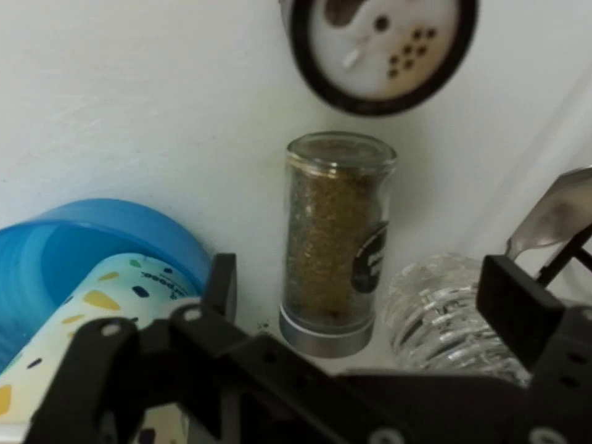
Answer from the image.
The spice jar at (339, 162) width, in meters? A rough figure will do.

0.04 m

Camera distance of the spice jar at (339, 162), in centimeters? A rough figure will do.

15 cm

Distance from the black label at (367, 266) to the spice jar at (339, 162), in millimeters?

41 mm

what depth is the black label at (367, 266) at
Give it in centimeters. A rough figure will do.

17 cm

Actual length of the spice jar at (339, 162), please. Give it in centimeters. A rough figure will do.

9 cm

